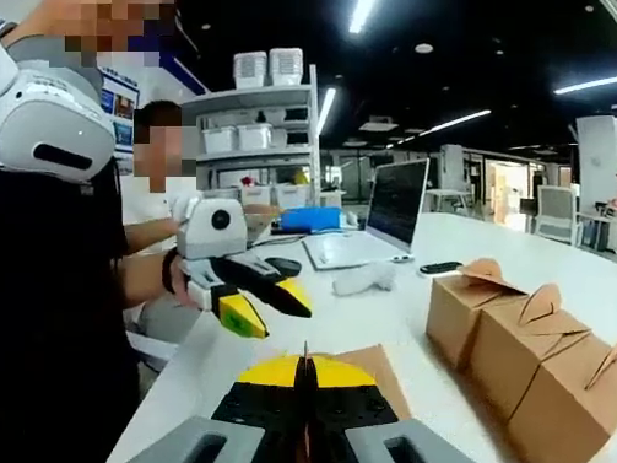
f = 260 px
Tell me the distance between the camera and point (258, 127).
(1) 3.4 m
(2) 2.2 m

2

When you look at this photo, can you tell me which of the two, point (404, 43) or point (249, 408), is positioned farther away from the camera that took it?
(1) point (249, 408)
(2) point (404, 43)

2

Which is farther away in this picture, point (323, 52) or point (466, 405)?
(1) point (323, 52)
(2) point (466, 405)

1

